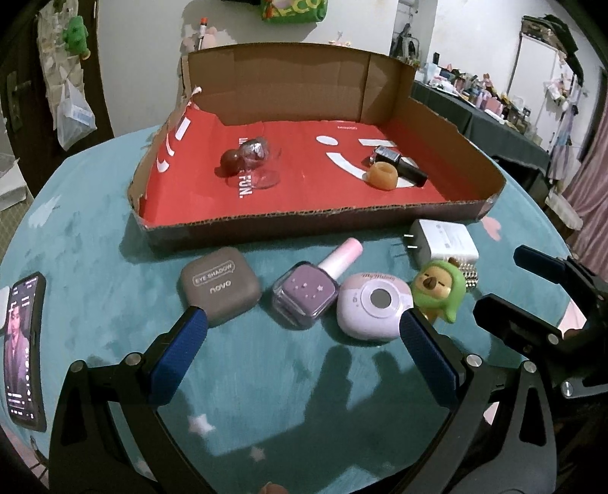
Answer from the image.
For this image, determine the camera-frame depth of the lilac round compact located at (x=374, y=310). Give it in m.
Roughly 0.131 m.

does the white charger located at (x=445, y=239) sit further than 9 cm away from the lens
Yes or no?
Yes

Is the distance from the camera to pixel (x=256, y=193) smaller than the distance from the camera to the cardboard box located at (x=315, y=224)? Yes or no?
No

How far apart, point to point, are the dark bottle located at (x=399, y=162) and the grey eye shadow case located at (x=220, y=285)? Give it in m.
Looks like 0.247 m.

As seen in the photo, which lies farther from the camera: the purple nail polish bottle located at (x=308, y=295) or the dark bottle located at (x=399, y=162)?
Farther: the dark bottle

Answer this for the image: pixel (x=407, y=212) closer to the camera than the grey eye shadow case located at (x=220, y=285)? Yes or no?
No

